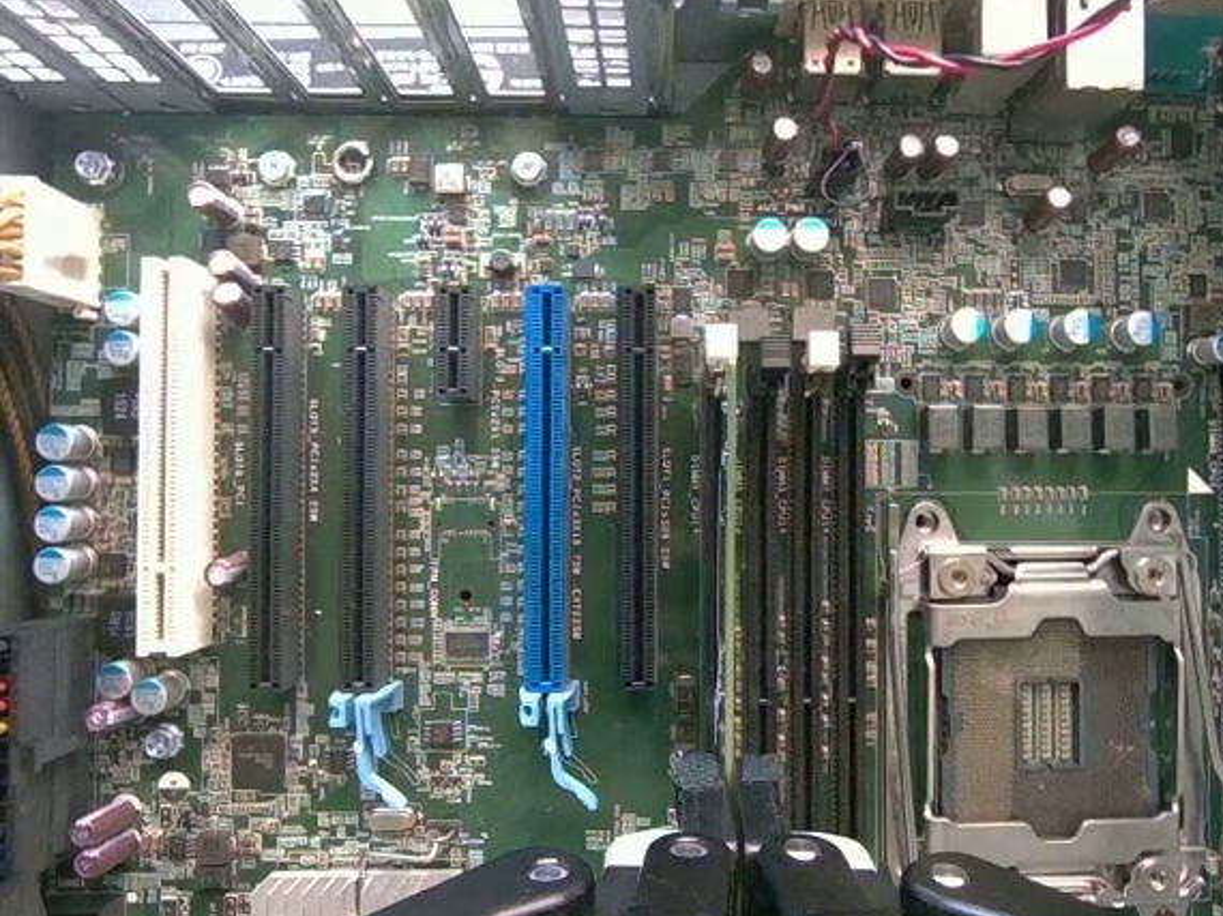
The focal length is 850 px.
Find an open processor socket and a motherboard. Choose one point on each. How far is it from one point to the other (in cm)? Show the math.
Open processor socket: pixel (1050, 702), depth: about 19.8 cm
Motherboard: pixel (485, 586), depth: about 19.8 cm
Difference in the image plane: about 13.6 cm
Depth difference = 19.8 - 19.8 = 0.0 cm
Distance = sqrt(difference in the image plane^2 + depth difference^2) = sqrt(13.6^2 + 0.0^2) = 13.6 cm
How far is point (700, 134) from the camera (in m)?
0.20
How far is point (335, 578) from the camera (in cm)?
19.7
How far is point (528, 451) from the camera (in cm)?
19.1
